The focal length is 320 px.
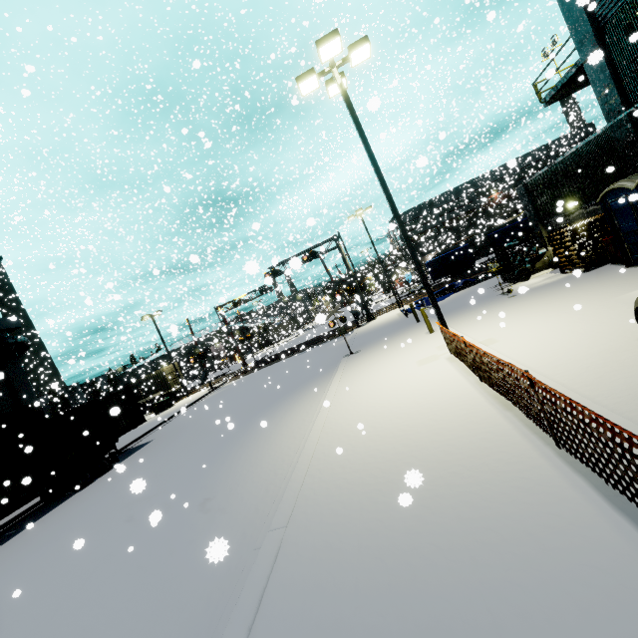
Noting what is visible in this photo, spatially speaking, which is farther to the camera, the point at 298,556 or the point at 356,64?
the point at 356,64

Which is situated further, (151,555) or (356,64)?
(356,64)

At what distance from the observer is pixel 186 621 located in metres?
4.40

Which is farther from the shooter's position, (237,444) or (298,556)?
(237,444)

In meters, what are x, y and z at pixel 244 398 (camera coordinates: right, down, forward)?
(-4.71, 5.03, 20.23)

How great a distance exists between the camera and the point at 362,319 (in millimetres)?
36188

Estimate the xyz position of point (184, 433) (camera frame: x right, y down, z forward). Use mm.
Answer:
(-7362, 6267, 17516)

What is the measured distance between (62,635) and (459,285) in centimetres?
2768

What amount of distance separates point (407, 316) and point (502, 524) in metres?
19.2

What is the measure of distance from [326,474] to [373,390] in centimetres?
411

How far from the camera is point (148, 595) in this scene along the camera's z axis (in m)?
5.30

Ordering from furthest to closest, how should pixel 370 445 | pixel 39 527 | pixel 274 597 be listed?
pixel 39 527
pixel 370 445
pixel 274 597

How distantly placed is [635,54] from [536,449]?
1404 cm

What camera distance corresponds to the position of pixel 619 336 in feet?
22.3

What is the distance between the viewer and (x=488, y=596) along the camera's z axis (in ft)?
9.25

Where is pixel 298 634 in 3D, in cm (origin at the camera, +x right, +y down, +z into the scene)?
(-21, 320, 324)

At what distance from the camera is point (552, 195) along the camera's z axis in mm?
17203

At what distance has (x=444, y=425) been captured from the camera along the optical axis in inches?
237

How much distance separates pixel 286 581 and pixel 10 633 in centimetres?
629

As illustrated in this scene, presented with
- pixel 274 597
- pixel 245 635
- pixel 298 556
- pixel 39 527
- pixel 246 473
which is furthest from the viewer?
pixel 39 527

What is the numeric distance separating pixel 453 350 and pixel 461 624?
7.20m

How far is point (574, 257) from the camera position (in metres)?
14.3

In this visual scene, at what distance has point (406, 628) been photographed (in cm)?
286
